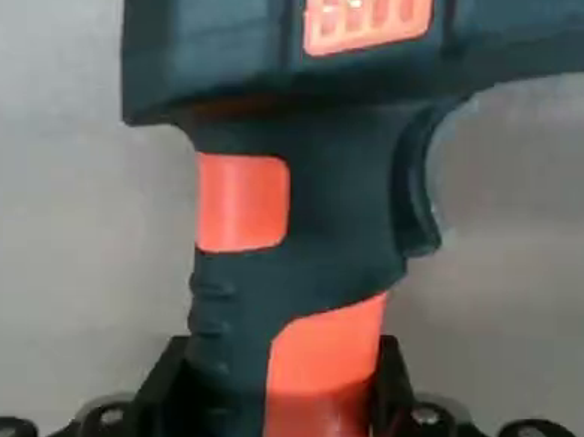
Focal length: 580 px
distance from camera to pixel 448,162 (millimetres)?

around 161 millimetres

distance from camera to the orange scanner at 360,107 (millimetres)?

around 106 millimetres

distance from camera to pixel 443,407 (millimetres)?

around 110 millimetres

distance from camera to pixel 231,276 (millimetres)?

around 120 millimetres

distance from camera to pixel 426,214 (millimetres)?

around 122 millimetres

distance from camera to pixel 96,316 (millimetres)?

around 177 millimetres

